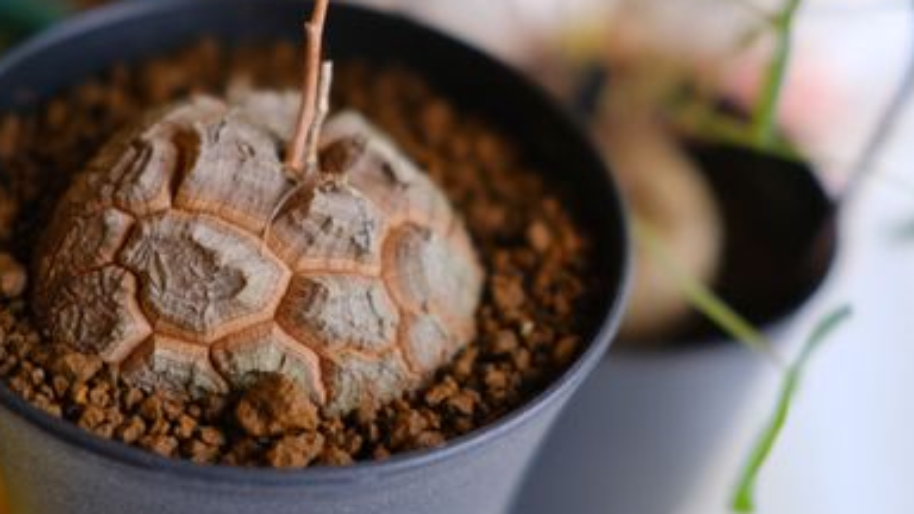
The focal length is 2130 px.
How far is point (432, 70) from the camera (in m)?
0.384
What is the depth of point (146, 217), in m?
0.319
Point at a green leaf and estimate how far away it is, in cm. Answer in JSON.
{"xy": [781, 410], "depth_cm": 34.2}
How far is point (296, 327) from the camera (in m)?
0.317
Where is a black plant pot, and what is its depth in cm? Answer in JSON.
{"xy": [684, 374], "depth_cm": 39.6}
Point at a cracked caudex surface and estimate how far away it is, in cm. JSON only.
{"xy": [258, 258], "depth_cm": 31.7}
